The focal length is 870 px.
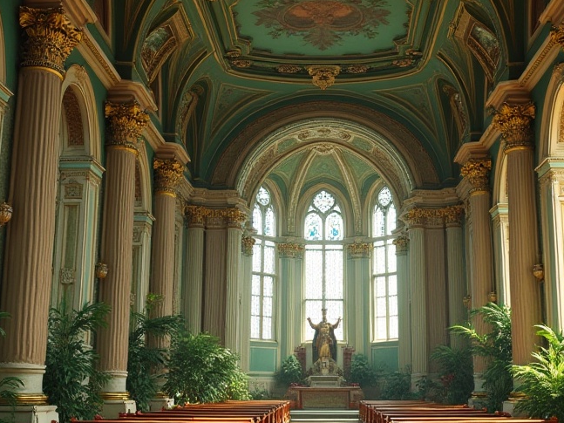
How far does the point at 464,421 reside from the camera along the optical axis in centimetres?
1279

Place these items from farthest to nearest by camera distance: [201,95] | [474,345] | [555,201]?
[201,95]
[474,345]
[555,201]

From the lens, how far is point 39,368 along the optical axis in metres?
13.2

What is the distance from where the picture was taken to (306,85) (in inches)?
1111

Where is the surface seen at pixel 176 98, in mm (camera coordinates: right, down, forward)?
(-2919, -3124, 24402)

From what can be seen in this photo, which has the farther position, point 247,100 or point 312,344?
point 312,344

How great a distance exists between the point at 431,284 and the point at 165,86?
1049cm

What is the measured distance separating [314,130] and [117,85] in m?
13.0

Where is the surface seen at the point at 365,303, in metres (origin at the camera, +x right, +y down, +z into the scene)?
(3.62, 3.99, 37.65)

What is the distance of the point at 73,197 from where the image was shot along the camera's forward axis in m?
17.4

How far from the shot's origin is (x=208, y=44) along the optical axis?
2437 cm

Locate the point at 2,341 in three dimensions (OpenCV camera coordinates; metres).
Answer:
(-4.07, 1.89, 12.93)

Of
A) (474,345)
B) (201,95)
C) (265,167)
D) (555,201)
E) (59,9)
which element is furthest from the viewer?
(265,167)

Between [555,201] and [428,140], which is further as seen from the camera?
[428,140]

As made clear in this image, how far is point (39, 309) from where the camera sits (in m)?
13.4

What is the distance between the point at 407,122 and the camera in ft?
93.8

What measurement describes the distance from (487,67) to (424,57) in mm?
4262

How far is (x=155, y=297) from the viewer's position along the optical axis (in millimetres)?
21005

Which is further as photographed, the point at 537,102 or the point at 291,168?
the point at 291,168

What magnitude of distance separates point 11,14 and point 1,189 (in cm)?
273

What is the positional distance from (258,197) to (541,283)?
21180mm

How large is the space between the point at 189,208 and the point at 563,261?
14.6 meters

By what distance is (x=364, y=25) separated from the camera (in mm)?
24134
